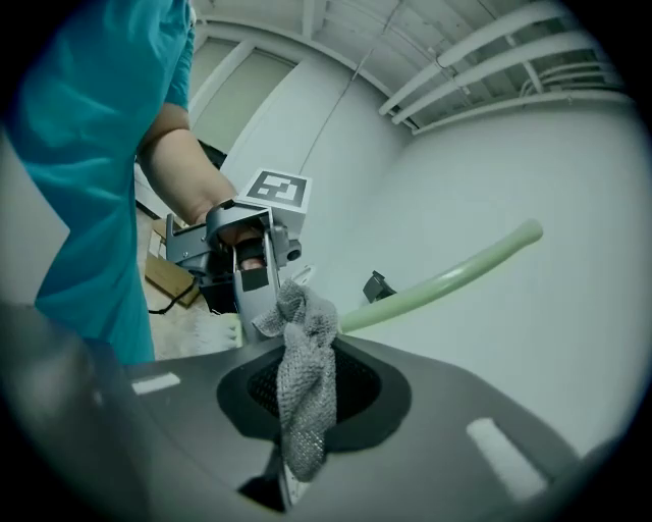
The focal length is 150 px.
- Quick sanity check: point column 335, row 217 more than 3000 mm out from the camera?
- No
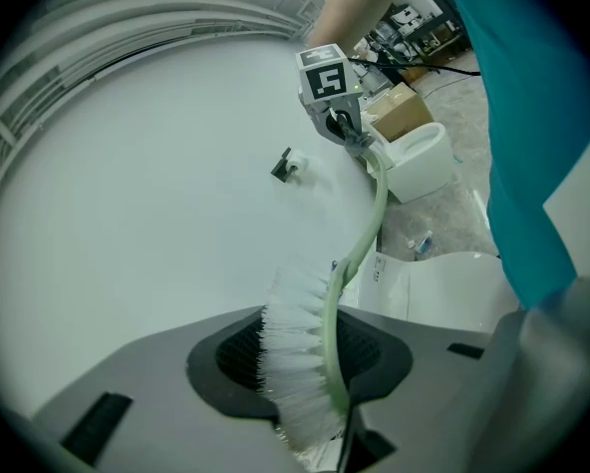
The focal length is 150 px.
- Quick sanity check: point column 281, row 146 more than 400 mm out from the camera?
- Yes
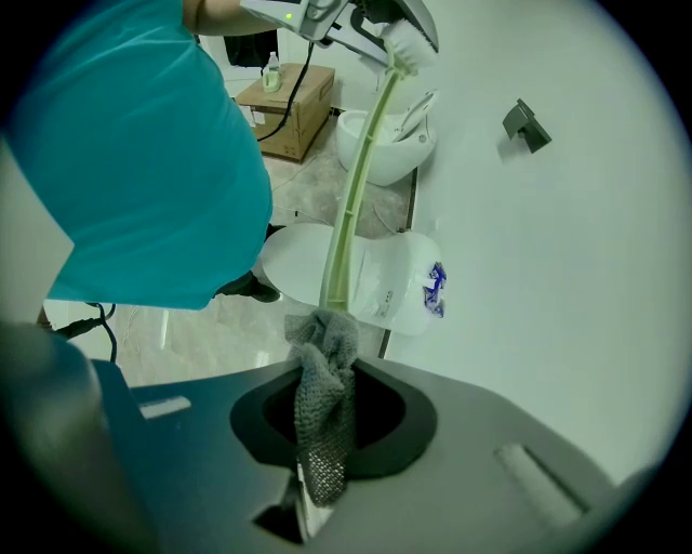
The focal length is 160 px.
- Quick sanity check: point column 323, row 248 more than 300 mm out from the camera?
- Yes
